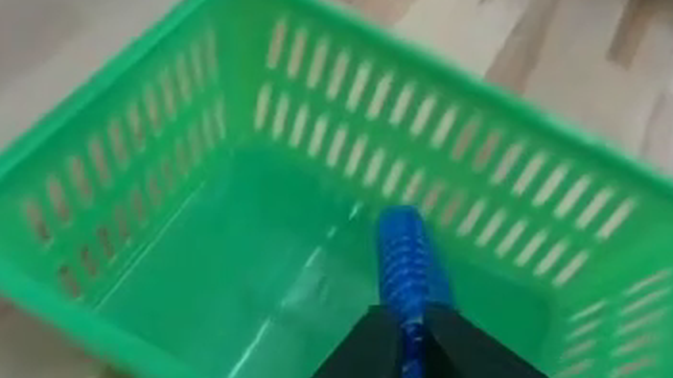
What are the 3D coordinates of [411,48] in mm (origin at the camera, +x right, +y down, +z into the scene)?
(21, -39, 173)

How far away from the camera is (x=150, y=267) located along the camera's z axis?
179 millimetres

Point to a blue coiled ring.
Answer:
(403,258)

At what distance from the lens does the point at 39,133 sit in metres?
0.13

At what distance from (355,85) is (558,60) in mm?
138

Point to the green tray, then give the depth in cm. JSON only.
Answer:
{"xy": [215, 233], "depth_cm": 19.1}

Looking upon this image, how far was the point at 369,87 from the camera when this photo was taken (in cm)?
18.4

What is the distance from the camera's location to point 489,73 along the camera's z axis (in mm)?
266

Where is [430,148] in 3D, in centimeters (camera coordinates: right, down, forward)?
(2.8, -1.2, 18.8)

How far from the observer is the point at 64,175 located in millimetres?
141

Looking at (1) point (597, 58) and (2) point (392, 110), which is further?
(1) point (597, 58)

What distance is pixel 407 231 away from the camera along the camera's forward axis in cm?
12.9

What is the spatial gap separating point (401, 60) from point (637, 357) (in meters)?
0.10

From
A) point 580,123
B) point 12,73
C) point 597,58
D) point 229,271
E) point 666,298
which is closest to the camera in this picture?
point 666,298

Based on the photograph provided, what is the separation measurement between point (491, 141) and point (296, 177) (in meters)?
0.07

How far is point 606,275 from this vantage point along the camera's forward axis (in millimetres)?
181

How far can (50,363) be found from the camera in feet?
0.52

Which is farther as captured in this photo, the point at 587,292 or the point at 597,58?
the point at 597,58

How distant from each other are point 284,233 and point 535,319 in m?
0.09
